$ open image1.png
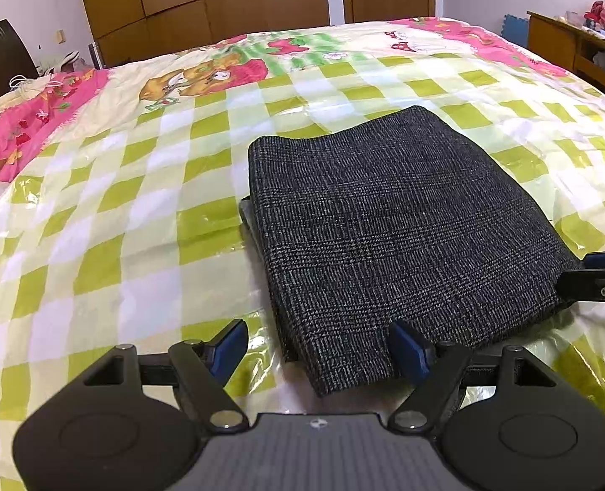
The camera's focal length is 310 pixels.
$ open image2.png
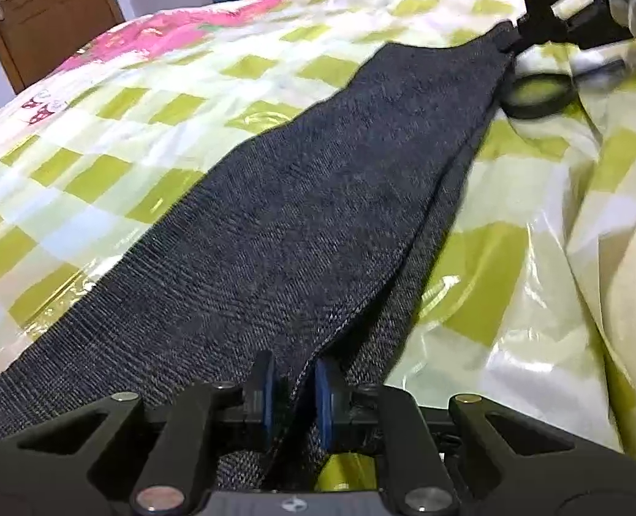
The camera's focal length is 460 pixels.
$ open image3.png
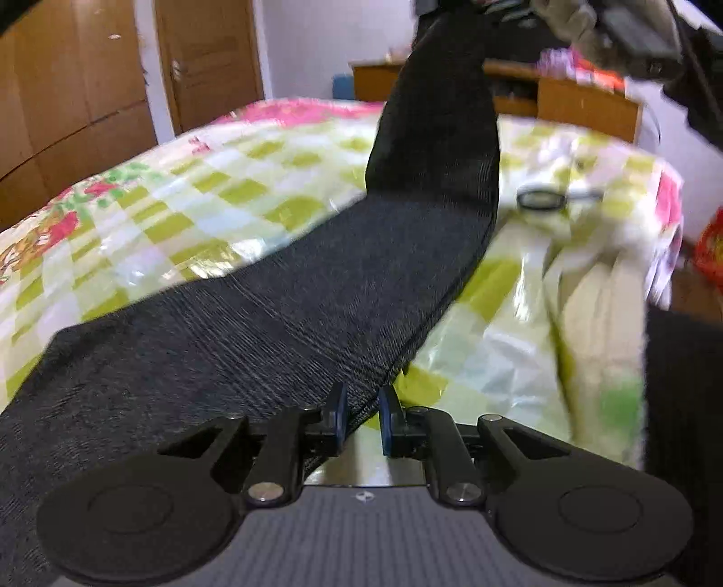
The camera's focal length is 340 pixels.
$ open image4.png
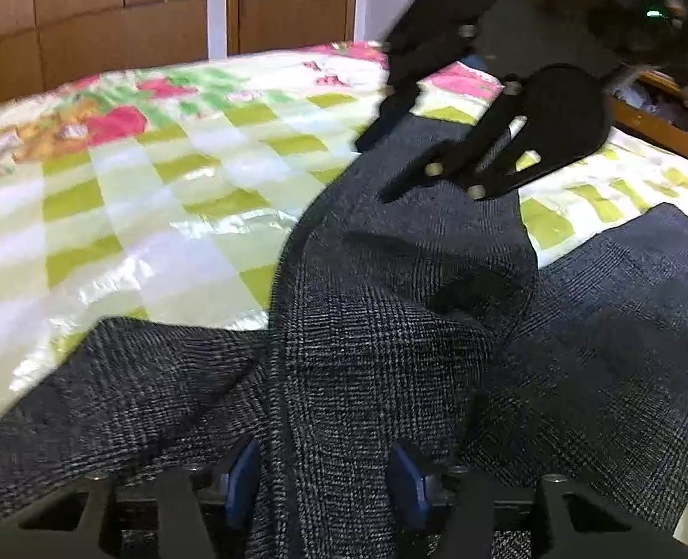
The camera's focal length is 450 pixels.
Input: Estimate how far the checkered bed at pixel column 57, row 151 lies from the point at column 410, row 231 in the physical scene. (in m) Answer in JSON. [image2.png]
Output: {"value_m": 0.442}
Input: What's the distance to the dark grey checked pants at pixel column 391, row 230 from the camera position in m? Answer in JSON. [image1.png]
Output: {"value_m": 0.194}
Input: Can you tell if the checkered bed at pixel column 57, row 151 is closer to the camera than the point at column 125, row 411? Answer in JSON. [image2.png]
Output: {"value": false}
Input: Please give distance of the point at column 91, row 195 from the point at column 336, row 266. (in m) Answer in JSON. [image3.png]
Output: {"value_m": 0.748}
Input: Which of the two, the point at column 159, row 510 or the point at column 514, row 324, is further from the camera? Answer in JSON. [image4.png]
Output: {"value": "point at column 514, row 324"}
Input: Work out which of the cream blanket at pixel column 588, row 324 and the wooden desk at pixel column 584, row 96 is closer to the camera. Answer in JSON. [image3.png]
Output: {"value": "cream blanket"}
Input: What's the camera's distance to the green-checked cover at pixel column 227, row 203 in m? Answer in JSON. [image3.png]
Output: {"value_m": 0.389}
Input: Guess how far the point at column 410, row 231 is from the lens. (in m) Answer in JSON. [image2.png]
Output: {"value_m": 0.209}
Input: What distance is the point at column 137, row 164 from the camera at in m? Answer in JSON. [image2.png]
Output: {"value_m": 0.370}
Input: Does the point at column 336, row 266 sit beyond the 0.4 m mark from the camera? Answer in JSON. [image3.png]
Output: {"value": false}
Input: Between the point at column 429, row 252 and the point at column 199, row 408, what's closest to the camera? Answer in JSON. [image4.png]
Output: {"value": "point at column 199, row 408"}
